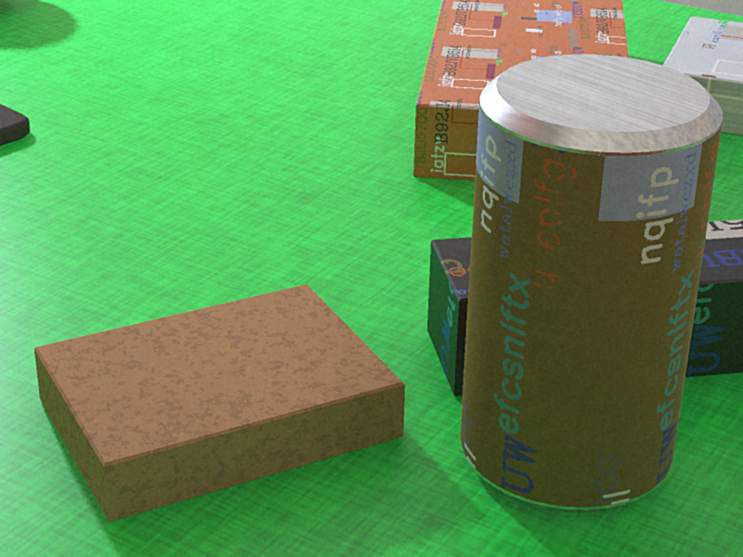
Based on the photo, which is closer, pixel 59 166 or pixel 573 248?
pixel 573 248

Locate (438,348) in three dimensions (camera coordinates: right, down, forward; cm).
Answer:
(2.3, 2.4, 49.1)

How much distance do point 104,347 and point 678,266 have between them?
0.19 meters

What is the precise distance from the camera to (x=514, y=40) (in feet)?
2.24

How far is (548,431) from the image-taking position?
403 millimetres

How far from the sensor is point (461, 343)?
0.46 meters

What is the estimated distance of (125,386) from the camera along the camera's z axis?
436mm

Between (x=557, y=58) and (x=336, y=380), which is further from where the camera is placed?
(x=336, y=380)

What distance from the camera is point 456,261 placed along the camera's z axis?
477 millimetres

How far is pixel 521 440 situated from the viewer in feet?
1.34

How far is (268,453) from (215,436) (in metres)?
0.02

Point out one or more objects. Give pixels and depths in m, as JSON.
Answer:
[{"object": "can", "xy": [584, 276], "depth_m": 0.377}]

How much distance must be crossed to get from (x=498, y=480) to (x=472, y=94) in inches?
9.62

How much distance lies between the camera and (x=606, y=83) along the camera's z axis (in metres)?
0.39

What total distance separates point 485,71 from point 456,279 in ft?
0.67

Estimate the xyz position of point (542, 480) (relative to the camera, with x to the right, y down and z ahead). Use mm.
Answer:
(50, 59, 412)

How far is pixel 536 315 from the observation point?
0.39 m

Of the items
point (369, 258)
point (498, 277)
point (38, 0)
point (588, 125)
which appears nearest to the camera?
point (588, 125)
